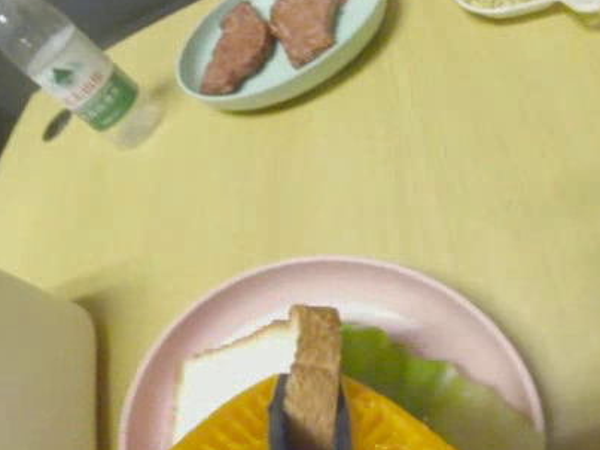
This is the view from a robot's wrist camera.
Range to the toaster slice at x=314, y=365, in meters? From where the picture was taken, the toaster slice at x=314, y=365 is about 0.134 meters away.
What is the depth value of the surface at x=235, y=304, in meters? Measured from the camera, the surface at x=235, y=304 is 0.263 meters away.
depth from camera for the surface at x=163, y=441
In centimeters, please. From the viewpoint of this photo, the surface at x=163, y=441 is 23.1 centimeters away.
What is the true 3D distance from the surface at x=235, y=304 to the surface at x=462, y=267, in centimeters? Taking depth into account, the surface at x=235, y=304 and the surface at x=462, y=267 are 12.2 centimeters apart.
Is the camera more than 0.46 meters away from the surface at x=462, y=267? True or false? False.
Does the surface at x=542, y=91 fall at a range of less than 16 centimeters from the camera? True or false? False.
